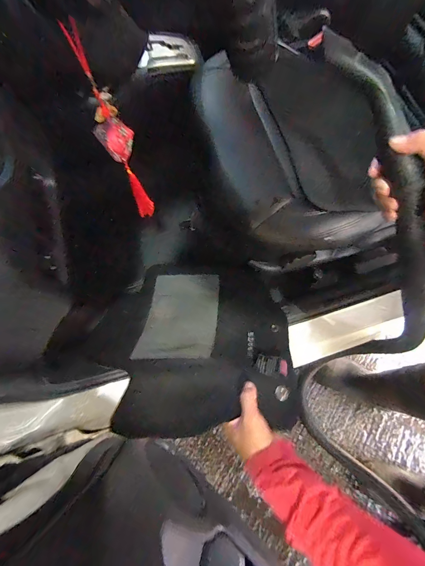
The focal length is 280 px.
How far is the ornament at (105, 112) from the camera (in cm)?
34.6
